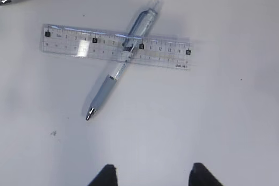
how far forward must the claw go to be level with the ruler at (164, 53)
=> 18.8 centimeters forward.
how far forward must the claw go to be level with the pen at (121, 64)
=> 18.0 centimeters forward.
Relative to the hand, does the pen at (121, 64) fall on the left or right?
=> That's left.
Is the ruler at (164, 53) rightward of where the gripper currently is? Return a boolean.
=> True
